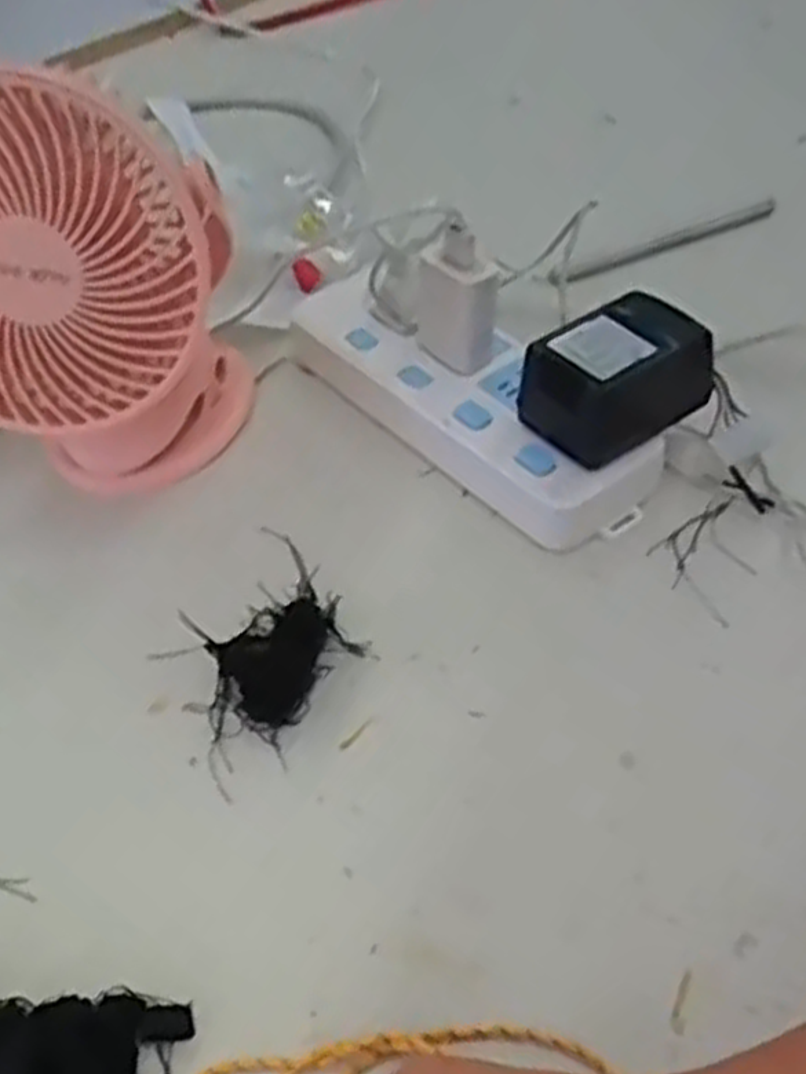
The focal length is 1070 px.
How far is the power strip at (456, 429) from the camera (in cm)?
52.9
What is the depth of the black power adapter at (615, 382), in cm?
46.6
